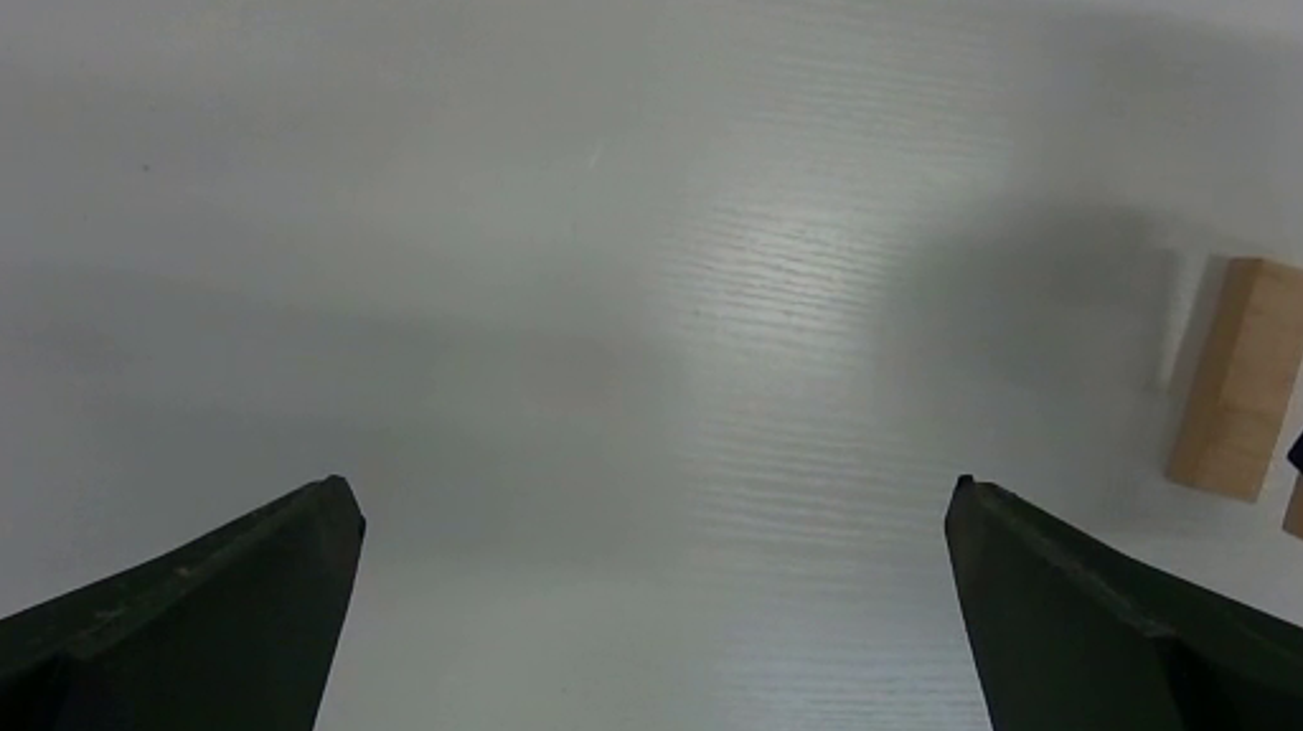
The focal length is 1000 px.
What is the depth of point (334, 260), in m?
0.283
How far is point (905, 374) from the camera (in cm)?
30.8
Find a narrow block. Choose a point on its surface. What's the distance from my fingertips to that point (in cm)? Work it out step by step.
Where the fingertips would meet: at (647, 501), depth: about 14.9 cm
Narrow block: at (1261, 326), depth: about 30.9 cm
Ahead = object depth - fingertip depth = 30.9 - 14.9 = 16.0 cm
Right of the fingertips: about 18.4 cm
Down from the fingertips: about -3.4 cm
Straight-line distance = sqrt(ahead^2 + right^2 + down^2) = sqrt(16.0^2 + 18.4^2 + (-3.4)^2) = 24.6 cm
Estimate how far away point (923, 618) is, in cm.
31.9
